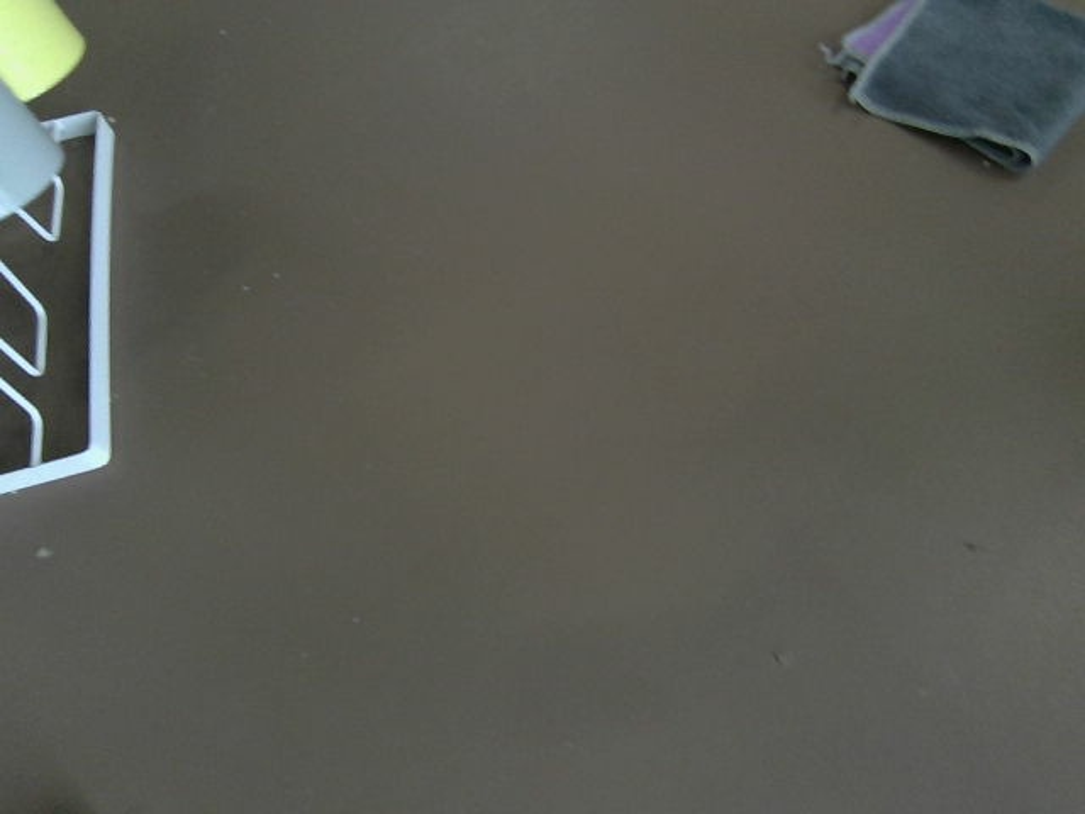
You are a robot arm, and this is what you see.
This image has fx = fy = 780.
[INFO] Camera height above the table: 12.7 inches.
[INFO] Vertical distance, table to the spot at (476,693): 0.0 inches.
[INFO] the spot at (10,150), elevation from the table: 4.2 inches.
